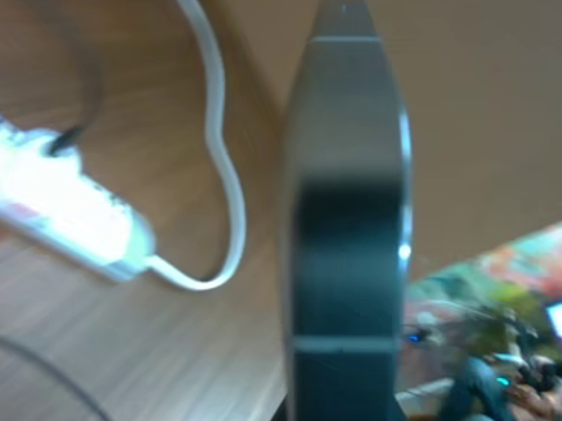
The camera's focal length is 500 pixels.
distance camera the spot at [518, 412]
In inches, please. Answer in JSON.
Answer: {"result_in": 66.6}
Work out how much farther the spot at [545, 378] lies from the camera than the spot at [277, 81] does. In inches, please. Answer in JSON.
Answer: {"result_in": 39.5}
Please report the distance between the lens and the spot at [2, 126]. In inches, please. Answer in JSON.
Answer: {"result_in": 16.5}
What's the z-distance of the spot at [438, 313] from the camera? In inches, please. Answer in JSON.
Answer: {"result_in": 97.5}
Which is closer to where the photo was taken from, the spot at [473, 81] or the spot at [34, 320]? Answer in JSON.
Answer: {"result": "spot at [34, 320]"}
